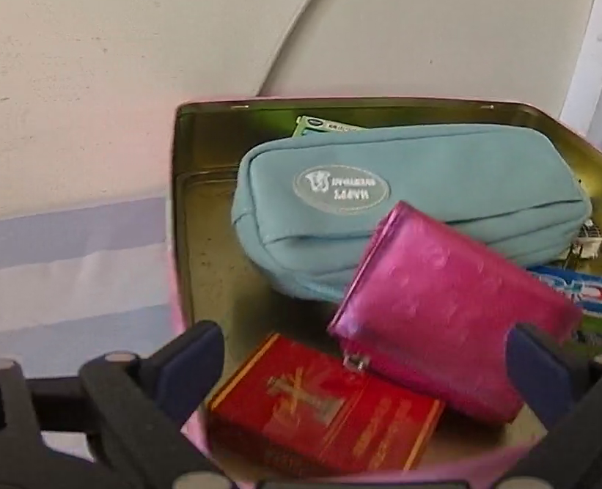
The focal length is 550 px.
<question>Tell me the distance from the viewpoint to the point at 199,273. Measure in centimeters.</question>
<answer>Maybe 32.4 cm.</answer>
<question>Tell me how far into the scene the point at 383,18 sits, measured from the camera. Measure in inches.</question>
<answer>The point at 383,18 sits about 15.8 in away.</answer>
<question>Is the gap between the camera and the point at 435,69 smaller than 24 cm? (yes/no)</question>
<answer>No.</answer>
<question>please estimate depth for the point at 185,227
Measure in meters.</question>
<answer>0.351 m.</answer>
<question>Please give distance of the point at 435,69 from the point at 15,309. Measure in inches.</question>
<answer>Approximately 15.1 in.</answer>
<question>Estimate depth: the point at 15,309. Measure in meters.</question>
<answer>0.285 m or so.</answer>
